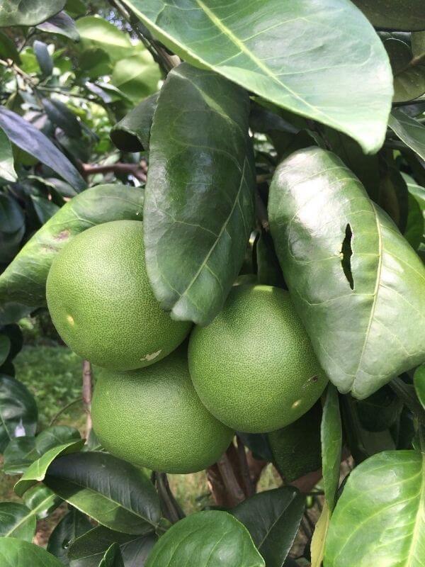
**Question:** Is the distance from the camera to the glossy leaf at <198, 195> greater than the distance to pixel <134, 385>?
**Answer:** No.

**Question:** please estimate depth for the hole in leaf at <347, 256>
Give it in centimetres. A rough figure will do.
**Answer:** 53 centimetres.

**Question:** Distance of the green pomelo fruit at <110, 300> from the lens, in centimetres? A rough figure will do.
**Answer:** 57 centimetres.

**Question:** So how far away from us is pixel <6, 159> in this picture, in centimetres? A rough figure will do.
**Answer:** 70 centimetres.

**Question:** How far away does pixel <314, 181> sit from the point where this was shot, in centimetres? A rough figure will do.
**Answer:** 54 centimetres.

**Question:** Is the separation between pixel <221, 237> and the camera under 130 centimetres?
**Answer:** Yes.

